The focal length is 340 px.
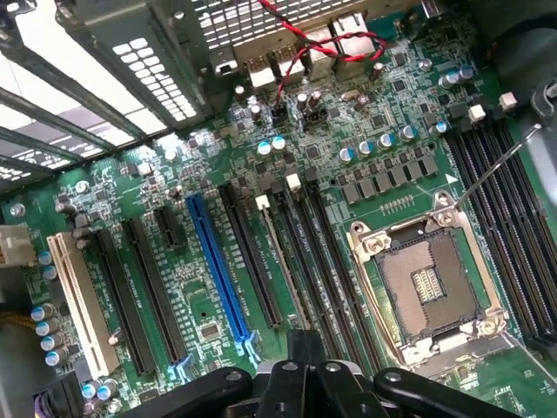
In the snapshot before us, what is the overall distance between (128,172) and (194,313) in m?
0.096

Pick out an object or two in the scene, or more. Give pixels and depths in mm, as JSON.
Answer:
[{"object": "CPU socket", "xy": [426, 284], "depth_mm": 212}]

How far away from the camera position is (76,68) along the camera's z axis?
12.6 cm

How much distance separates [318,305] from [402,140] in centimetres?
11.5

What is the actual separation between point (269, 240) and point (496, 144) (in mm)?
156

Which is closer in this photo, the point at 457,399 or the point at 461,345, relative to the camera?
the point at 457,399

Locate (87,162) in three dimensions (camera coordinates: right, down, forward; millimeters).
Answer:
(-120, -32, 214)

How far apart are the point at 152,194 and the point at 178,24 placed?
0.334 ft

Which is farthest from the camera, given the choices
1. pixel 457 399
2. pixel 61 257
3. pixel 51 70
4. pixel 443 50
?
pixel 443 50

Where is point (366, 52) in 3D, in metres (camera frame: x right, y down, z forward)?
(0.049, -0.089, 0.188)

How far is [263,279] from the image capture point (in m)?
0.202

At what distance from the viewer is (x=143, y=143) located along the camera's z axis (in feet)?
0.706

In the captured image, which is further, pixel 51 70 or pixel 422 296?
pixel 422 296

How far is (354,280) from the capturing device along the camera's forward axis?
211 millimetres

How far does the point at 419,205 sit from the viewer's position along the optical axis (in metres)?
0.214

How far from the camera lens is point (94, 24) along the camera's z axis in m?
0.106

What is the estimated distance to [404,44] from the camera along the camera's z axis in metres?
0.219

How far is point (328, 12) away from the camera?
18.2cm
